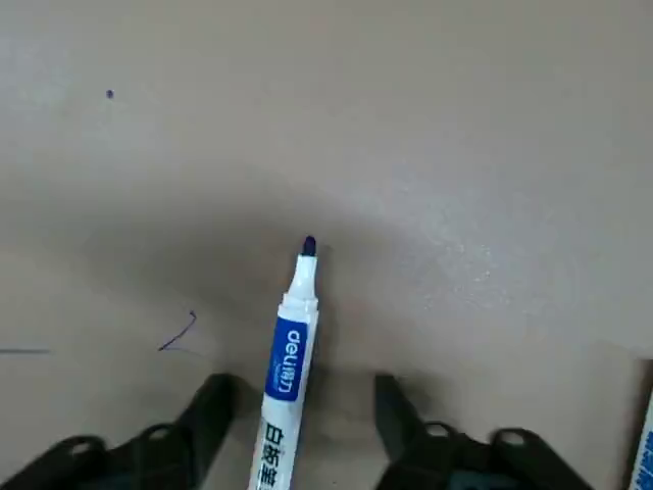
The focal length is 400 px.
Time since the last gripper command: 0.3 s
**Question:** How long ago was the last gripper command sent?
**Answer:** The last gripper command was sent 0.3 s ago.

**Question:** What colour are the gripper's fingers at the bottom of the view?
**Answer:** The gripper's fingers are black.

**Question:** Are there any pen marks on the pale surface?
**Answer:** Yes, a few.

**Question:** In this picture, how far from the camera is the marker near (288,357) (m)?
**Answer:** 0.139

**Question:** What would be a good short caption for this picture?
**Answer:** Uncapped whiteboard marker between gripper jaws

